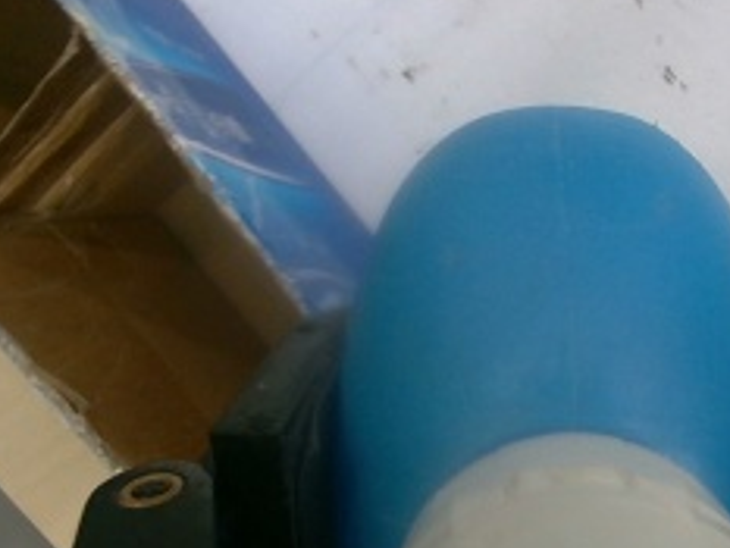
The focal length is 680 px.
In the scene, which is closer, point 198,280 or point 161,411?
point 161,411

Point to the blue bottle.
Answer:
(565, 295)

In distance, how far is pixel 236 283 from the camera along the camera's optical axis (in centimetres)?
42.4

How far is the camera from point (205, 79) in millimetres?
330

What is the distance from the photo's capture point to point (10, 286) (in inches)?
11.52

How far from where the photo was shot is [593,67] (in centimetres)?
36.7

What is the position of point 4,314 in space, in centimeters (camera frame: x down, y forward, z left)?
(1.6, 28.0, 13.3)

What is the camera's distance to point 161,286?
0.378m

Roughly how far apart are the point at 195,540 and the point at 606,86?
36.1 cm

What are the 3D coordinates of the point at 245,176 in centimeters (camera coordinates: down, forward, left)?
(-3.7, 27.9, 4.5)

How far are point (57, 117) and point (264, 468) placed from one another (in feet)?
0.830

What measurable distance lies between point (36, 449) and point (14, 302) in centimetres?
24.4

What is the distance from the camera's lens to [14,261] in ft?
0.999

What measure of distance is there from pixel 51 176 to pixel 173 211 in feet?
0.351

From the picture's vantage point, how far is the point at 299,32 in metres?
0.404

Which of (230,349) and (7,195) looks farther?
(230,349)

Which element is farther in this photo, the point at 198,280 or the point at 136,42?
the point at 198,280

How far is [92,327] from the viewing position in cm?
31.1
